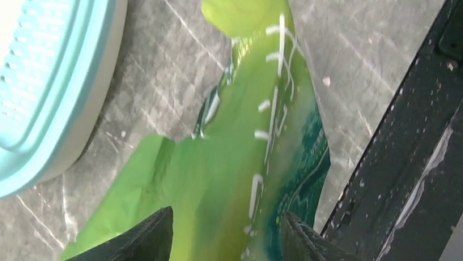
What is the separation between the fingertips and the litter box at pixel (41, 107)? -> 22.8 centimetres
